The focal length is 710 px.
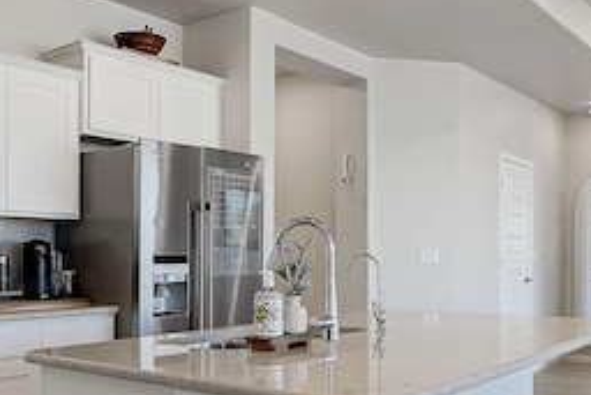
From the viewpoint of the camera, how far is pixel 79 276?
12.8 ft

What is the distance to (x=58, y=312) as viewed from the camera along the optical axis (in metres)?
3.41

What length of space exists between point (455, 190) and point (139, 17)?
9.04 feet

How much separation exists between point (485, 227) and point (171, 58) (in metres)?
3.05

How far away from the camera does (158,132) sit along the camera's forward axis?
4.23m

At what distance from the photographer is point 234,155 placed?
4252mm

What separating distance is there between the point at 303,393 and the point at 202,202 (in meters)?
2.68

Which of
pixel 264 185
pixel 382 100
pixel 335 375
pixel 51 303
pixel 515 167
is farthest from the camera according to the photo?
pixel 515 167

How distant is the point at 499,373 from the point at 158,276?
7.70 ft

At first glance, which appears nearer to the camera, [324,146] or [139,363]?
[139,363]

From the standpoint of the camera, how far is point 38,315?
10.8 feet

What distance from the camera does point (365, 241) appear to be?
18.2ft

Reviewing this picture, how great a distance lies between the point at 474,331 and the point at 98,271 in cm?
214

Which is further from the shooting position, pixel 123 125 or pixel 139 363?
pixel 123 125

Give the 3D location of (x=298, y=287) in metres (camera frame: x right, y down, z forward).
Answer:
(0.01, 0.30, 2.26)

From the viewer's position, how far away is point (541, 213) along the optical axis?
7403mm

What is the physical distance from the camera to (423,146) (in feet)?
18.9

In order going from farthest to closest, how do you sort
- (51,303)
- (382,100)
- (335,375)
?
1. (382,100)
2. (51,303)
3. (335,375)

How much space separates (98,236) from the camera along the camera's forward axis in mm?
3822

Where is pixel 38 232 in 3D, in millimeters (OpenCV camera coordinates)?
(-1459, 209, 4041)

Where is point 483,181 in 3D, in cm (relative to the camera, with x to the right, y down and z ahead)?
(164, -12, 615)

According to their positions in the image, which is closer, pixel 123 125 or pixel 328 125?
pixel 123 125

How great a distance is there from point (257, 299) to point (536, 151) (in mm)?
5800
